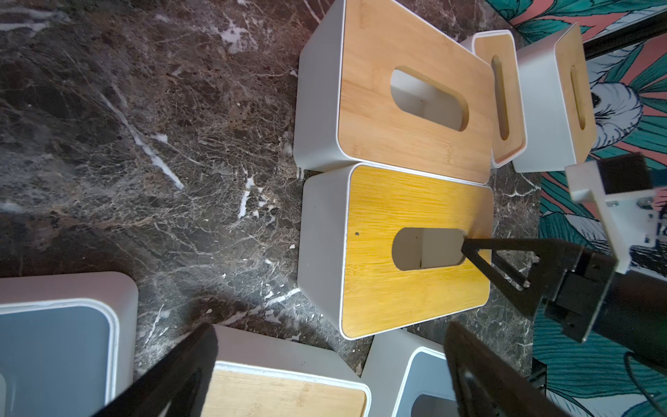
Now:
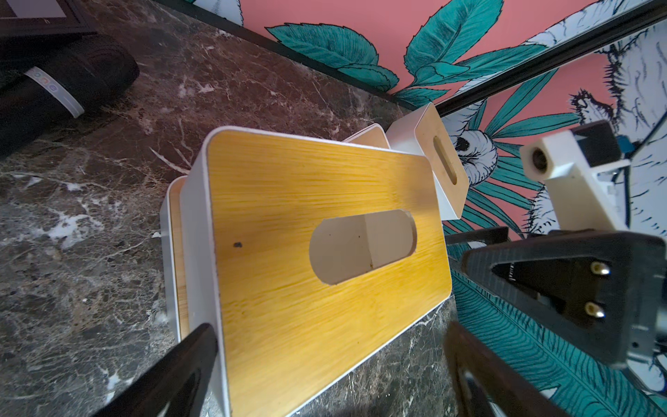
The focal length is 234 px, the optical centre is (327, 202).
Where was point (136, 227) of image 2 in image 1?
[280, 59]
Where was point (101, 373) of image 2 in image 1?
[242, 171]
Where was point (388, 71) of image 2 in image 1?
out of view
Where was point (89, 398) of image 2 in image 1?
[233, 187]
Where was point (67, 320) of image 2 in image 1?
[225, 115]
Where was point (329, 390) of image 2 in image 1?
hidden
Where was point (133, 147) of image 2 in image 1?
out of view
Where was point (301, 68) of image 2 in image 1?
out of view
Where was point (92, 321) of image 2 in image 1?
[241, 126]
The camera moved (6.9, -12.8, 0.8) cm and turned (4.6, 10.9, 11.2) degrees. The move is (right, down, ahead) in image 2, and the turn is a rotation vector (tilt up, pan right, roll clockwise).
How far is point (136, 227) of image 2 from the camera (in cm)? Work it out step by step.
Same point in image 1: (280, 59)
Lens distortion: small, but non-square pixels can throw off triangulation
Depth: about 23.2 cm
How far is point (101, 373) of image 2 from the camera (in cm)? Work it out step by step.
Same point in image 1: (242, 171)
Lens distortion: small, but non-square pixels can throw off triangulation
Depth: about 20.2 cm
